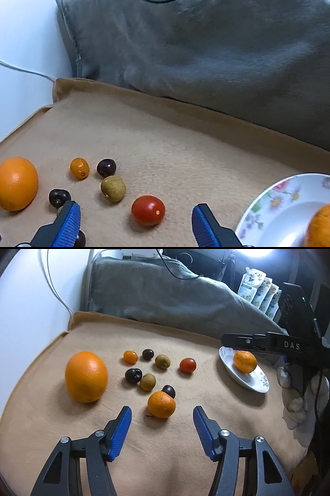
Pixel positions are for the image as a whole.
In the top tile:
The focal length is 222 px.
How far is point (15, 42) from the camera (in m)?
0.32
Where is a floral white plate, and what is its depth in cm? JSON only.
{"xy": [276, 211], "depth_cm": 16.7}
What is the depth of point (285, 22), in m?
0.14
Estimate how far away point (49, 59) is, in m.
0.39
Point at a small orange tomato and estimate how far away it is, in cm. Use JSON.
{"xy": [79, 169], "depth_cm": 27.0}
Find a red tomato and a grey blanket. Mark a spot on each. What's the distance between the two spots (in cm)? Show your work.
Red tomato: at (148, 209), depth ~ 20.1 cm
Grey blanket: at (240, 32), depth ~ 17.8 cm
Gap across the image ~ 19.5 cm
Depth gap = 20.1 - 17.8 = 2.3 cm
Total distance = sqrt(gap across the image**2 + depth gap**2) = sqrt(19.5**2 + 2.3**2) = 19.6 cm
